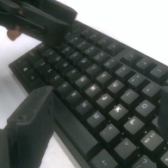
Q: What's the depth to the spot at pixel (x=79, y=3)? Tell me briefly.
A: About 384 mm from the camera.
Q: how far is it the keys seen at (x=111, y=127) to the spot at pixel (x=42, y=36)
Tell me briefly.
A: Best guess: 101 mm.
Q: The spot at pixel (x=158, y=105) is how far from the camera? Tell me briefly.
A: About 163 mm.
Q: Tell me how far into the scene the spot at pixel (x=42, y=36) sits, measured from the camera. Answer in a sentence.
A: It's about 171 mm away.
